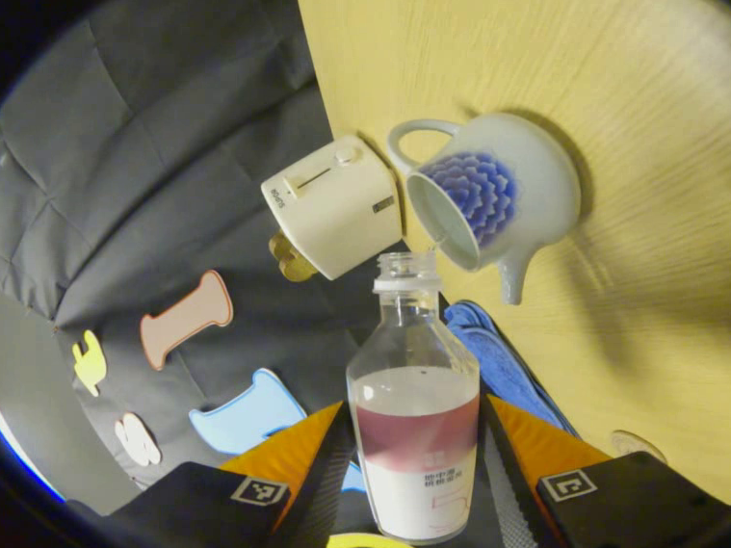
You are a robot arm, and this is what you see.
Need to know the nearer one: the surface at x=581, y=82 or the surface at x=182, y=139. -> Of the surface at x=581, y=82 and the surface at x=182, y=139, the one in front from the camera's view is the surface at x=581, y=82.
Need to know the nearer one: the surface at x=195, y=327 or the surface at x=393, y=421. -> Of the surface at x=195, y=327 and the surface at x=393, y=421, the one in front from the camera's view is the surface at x=393, y=421.
Need to know the nearer one: the surface at x=379, y=345 or the surface at x=168, y=226. -> Of the surface at x=379, y=345 and the surface at x=168, y=226, the one in front from the camera's view is the surface at x=379, y=345.
distance camera the surface at x=395, y=83
Roughly is fine. -> In this image, the depth of the surface at x=395, y=83 is roughly 22 cm.
how far is it the surface at x=581, y=82 to the surface at x=395, y=83
Roughly is fine. -> The straight-line distance between the surface at x=581, y=82 and the surface at x=395, y=83 is 18 cm.
Measure the straight-line distance from the surface at x=379, y=345 to the surface at x=393, y=421. Roughly is fine. -> Between the surface at x=379, y=345 and the surface at x=393, y=421, the distance is 4 cm.
